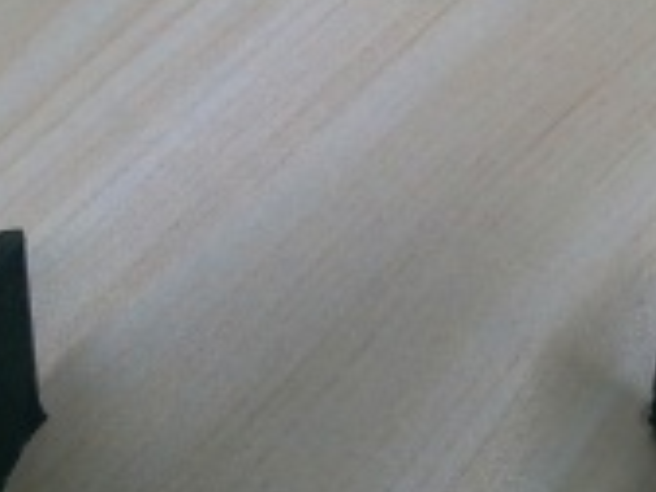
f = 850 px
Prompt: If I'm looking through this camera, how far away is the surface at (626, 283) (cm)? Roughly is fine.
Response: 12 cm.

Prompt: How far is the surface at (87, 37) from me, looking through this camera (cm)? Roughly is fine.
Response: 13 cm.

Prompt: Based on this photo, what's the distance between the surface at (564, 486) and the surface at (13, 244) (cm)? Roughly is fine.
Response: 7 cm.

